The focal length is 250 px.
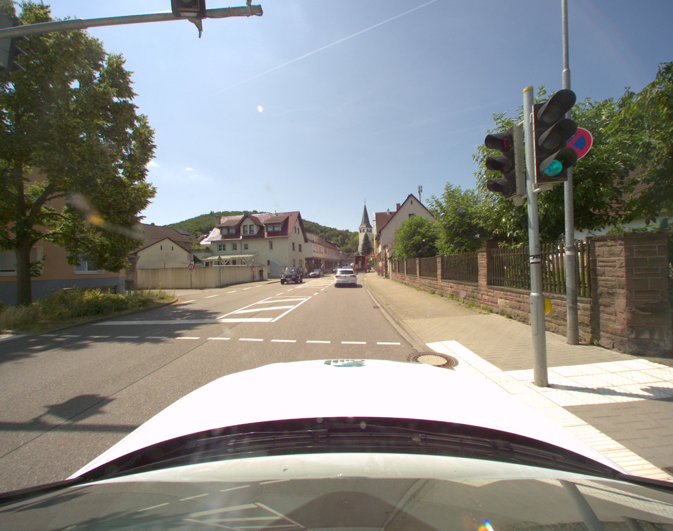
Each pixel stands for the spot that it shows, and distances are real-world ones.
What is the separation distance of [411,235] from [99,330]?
17.5m

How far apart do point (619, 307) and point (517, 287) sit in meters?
2.64

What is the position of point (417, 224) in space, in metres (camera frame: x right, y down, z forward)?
(5.76, -3.00, 19.12)

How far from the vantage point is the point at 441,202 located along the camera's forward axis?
11.1m

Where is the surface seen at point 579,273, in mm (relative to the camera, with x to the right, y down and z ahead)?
(4262, 173, 4495)

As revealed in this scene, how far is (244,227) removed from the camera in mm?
43673

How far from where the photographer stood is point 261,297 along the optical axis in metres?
13.7

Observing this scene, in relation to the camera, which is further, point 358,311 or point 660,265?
point 358,311

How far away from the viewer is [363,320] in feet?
23.9

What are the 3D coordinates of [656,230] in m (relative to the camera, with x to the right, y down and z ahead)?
(5.30, -0.56, 4.24)

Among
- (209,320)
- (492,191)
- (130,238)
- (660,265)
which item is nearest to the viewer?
(492,191)

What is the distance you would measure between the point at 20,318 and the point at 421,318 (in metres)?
10.7

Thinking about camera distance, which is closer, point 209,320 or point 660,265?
point 660,265

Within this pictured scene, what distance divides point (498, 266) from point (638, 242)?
3259 millimetres

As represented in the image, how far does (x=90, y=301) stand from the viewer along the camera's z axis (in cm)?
836

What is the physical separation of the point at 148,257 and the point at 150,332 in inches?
1028

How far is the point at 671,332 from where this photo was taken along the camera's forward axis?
3.83 m

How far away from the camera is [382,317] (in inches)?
303

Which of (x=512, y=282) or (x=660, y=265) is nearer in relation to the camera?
(x=660, y=265)

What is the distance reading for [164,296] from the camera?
1317cm

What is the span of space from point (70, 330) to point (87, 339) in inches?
63.5

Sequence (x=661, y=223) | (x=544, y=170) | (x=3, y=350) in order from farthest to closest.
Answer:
(x=3, y=350), (x=661, y=223), (x=544, y=170)

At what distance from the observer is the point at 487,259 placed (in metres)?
7.43
